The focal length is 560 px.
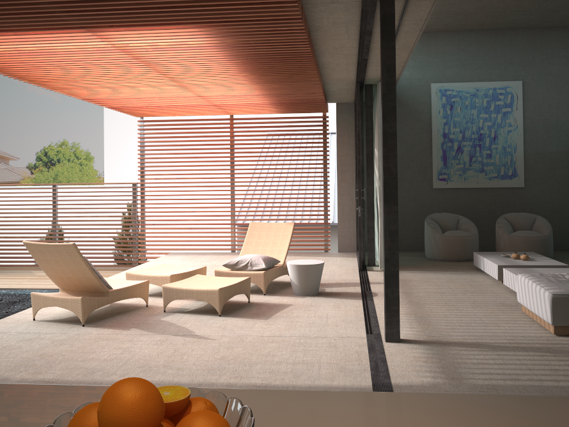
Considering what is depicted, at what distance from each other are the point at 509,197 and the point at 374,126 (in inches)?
123

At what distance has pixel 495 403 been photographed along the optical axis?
1.15 meters

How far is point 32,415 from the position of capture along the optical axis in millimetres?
1139

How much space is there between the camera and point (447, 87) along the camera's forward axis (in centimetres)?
1081

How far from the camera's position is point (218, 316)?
5.98 meters

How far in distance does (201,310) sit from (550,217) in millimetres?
7558

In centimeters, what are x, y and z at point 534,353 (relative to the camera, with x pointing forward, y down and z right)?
(447, 109, 195)

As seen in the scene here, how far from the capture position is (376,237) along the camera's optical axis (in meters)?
9.84

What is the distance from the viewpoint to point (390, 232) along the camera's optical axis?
4.79 m

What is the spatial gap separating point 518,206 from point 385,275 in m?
7.06

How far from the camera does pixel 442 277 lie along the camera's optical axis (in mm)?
8059

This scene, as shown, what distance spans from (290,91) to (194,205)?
11.1m

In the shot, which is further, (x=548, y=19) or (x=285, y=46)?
(x=548, y=19)

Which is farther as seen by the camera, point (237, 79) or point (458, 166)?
point (458, 166)

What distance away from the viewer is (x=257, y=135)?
11370 mm

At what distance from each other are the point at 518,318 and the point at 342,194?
5.89m

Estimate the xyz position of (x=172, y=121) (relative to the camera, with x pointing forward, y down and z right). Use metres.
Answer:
(11.57, -1.90, -2.30)

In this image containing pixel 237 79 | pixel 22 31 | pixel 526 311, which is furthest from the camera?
pixel 237 79

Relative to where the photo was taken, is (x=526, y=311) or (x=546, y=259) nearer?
(x=526, y=311)

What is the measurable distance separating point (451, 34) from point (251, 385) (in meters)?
8.98

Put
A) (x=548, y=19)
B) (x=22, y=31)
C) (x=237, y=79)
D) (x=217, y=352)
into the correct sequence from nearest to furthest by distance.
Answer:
(x=217, y=352) → (x=22, y=31) → (x=237, y=79) → (x=548, y=19)

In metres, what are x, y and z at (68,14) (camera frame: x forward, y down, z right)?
(4.55, -1.63, -1.77)

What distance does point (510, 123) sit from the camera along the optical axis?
10.7 meters
